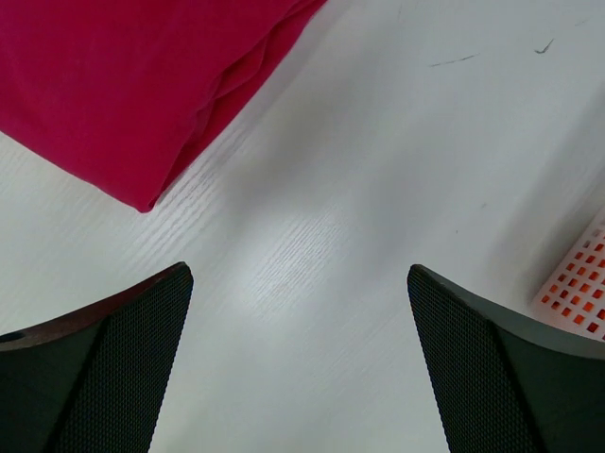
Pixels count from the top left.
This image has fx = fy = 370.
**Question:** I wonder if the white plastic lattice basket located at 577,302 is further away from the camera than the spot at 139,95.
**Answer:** Yes.

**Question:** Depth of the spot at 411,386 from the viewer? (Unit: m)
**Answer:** 0.32 m.

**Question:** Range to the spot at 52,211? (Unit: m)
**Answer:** 0.25 m.

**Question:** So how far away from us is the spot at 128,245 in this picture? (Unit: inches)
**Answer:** 10 in.

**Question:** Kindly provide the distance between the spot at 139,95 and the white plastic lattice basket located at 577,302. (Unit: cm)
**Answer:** 33 cm.

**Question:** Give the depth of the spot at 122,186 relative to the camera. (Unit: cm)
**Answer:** 22 cm.

